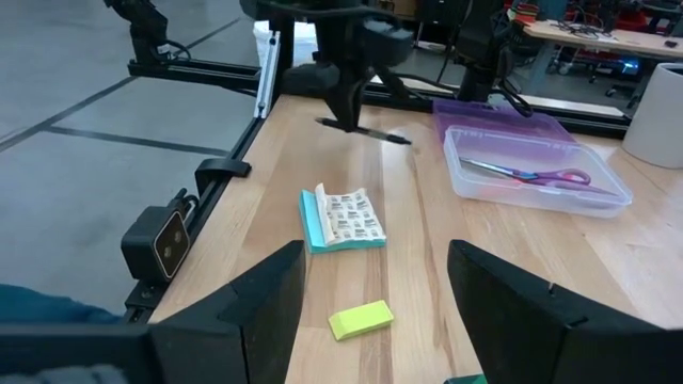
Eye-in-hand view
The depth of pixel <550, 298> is 6.7 centimeters.
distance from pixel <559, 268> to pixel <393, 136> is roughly 29.1 centimeters
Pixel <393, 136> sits 54.1 centimeters from the camera.
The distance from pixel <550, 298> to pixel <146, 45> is 71.7 centimeters.
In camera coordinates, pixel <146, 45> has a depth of 60.2 centimeters.
